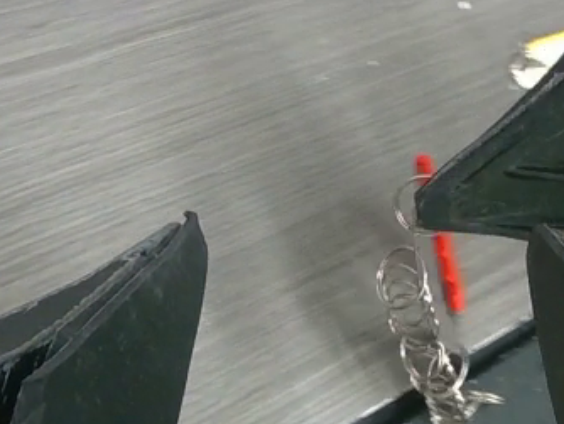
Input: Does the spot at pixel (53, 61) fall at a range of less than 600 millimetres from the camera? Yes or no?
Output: yes
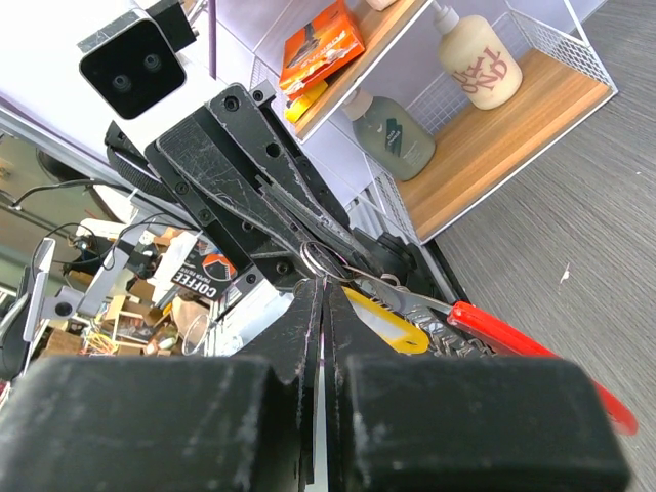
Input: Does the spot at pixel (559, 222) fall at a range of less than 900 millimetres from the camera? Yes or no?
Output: yes
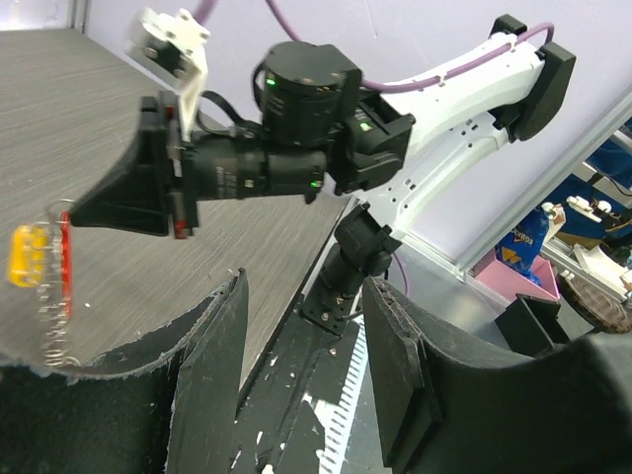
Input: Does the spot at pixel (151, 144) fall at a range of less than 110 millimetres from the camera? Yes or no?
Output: no
